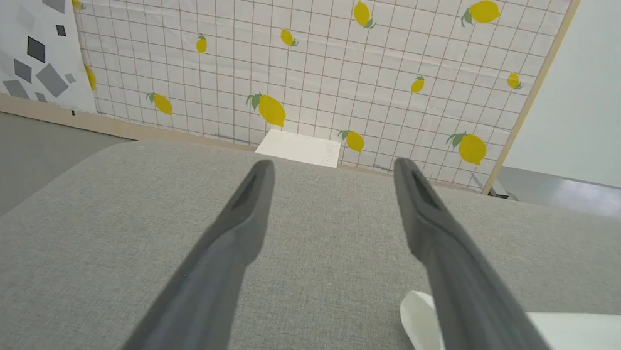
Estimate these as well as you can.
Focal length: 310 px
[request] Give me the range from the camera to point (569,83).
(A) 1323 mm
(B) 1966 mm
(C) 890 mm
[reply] (C)
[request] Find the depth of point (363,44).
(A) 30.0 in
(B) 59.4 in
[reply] (A)
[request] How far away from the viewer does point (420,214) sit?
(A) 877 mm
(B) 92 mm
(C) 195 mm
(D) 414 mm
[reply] (B)
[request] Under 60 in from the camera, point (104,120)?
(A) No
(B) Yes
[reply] (B)
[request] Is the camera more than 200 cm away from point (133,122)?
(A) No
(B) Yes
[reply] (A)
